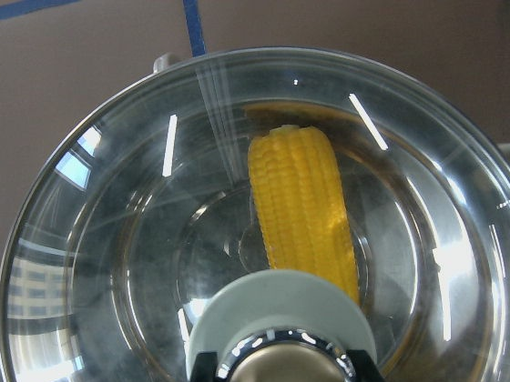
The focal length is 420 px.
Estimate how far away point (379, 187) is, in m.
0.27
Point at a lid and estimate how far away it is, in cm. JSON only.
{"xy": [141, 220], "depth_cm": 26.4}
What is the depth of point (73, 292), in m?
0.23
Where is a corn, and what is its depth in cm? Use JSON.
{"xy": [295, 177], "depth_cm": 21.9}
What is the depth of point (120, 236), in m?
0.26
